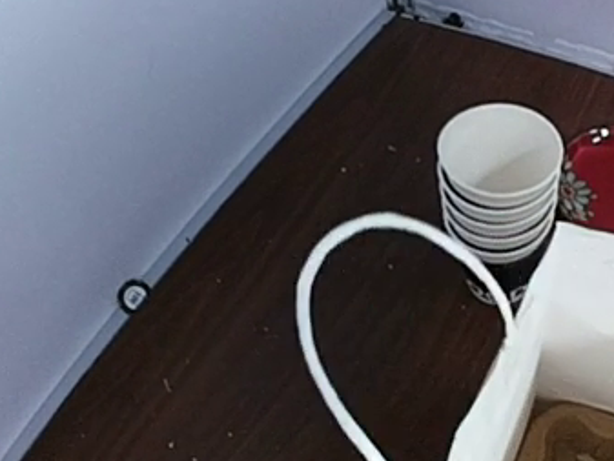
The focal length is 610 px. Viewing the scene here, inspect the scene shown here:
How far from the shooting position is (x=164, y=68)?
0.598m

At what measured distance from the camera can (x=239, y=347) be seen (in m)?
0.581

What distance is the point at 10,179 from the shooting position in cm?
50.5

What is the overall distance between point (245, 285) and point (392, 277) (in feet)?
0.494

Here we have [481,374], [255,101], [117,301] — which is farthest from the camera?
[255,101]

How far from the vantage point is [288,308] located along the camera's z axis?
0.591 meters

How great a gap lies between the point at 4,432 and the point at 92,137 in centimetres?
32.6

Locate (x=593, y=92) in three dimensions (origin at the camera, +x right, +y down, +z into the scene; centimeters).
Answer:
(32.9, -16.1, 64.3)

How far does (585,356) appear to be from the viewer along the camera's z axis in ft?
1.104

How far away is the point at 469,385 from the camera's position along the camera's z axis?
49.7 cm

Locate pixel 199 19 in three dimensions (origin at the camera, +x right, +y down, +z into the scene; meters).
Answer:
(-0.115, -0.217, 0.606)

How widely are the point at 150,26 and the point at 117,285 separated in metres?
0.275

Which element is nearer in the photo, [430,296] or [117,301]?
[430,296]

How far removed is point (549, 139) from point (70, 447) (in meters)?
0.525

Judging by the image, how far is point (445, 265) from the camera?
57.0 cm

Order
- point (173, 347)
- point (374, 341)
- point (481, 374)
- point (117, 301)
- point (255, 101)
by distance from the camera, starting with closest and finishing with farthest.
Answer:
point (481, 374), point (374, 341), point (173, 347), point (117, 301), point (255, 101)

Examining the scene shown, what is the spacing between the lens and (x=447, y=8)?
2.697 feet

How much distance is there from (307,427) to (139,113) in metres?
0.340

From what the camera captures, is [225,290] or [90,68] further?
[225,290]

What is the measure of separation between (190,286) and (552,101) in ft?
1.490

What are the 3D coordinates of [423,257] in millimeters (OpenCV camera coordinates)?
(112, 27, 581)

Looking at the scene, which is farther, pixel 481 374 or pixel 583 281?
pixel 481 374

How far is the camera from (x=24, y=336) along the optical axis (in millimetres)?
573
